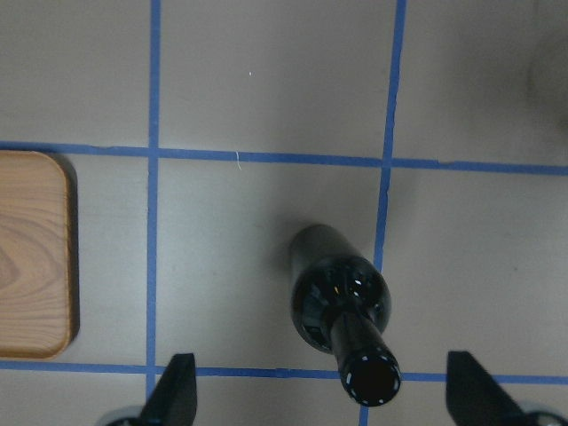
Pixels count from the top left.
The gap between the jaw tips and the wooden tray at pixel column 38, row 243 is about 0.39 metres.
